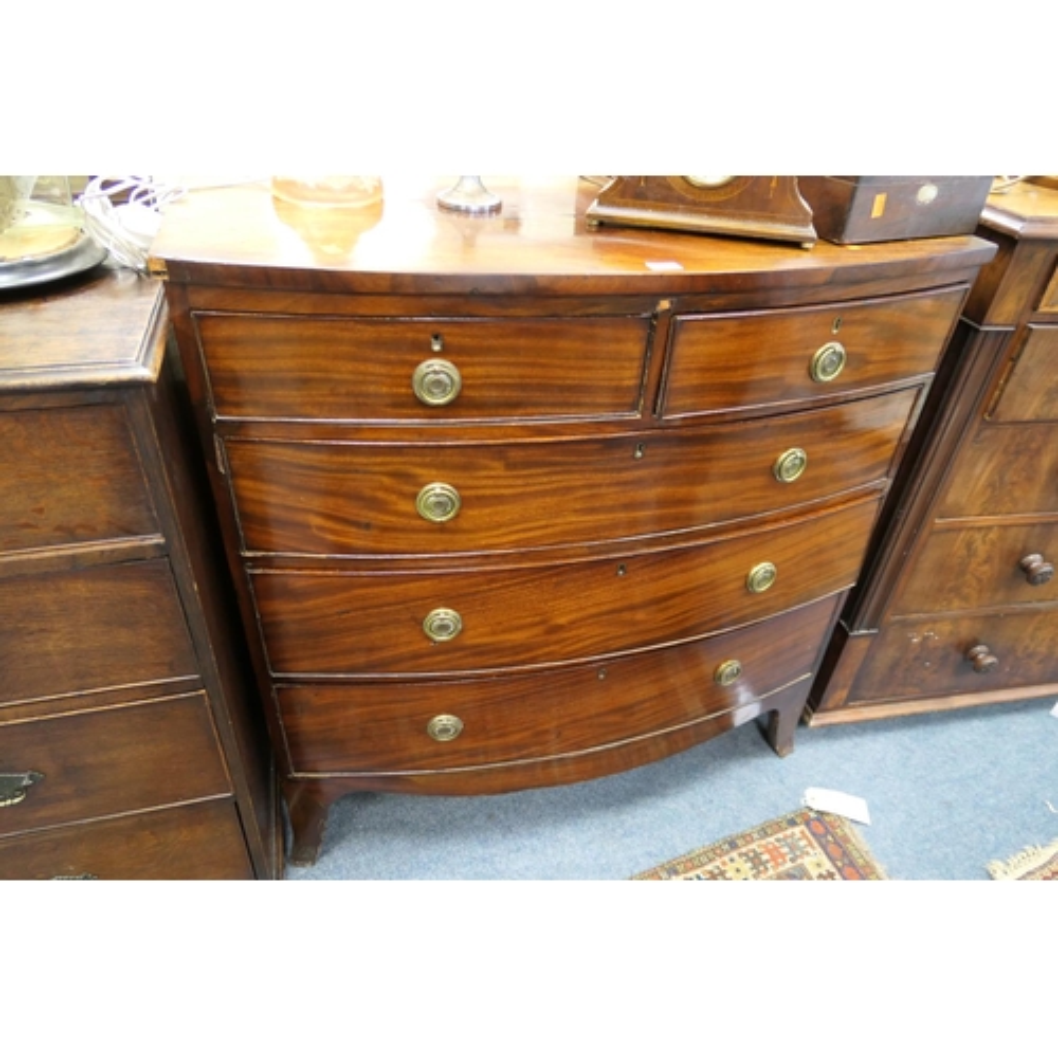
Q1. How far does the dark wood chest of drawers at (536, 472) sit from the patterned rug at (777, 855) (m)?
A1. 1.02 m.

Q2. Is the distance from the camera to point (612, 862) smaller than the distance from the camera to the wooden box?
A2. No.

Q3. How far does the dark wood chest of drawers at (536, 472) lie from the point of view of this shot (m)?
A3. 1.39 m.

